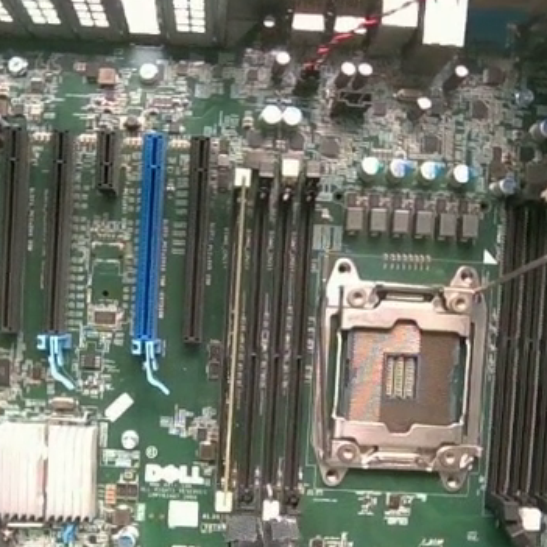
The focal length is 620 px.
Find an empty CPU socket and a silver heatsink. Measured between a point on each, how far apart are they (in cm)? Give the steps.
Empty CPU socket: pixel (402, 370), depth ~ 28.1 cm
Silver heatsink: pixel (45, 471), depth ~ 27.3 cm
Offset across the image ~ 16.7 cm
Depth offset = 28.1 - 27.3 = 0.8 cm
Total distance = sqrt(offset across the image**2 + depth offset**2) = sqrt(16.7**2 + 0.8**2) = 16.7 cm
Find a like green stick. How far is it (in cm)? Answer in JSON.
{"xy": [234, 335], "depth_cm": 27.6}
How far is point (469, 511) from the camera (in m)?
0.286
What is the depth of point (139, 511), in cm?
28.3
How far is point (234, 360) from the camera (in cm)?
27.8
